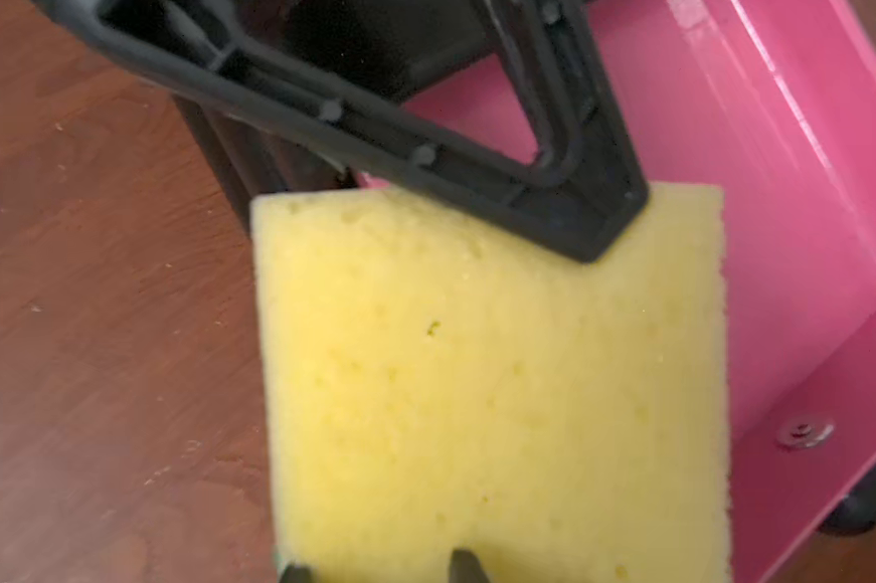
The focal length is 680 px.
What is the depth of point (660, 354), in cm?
9.8
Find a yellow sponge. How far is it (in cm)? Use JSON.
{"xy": [492, 384], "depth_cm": 9.3}
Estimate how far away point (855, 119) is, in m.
0.228
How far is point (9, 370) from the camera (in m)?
0.288
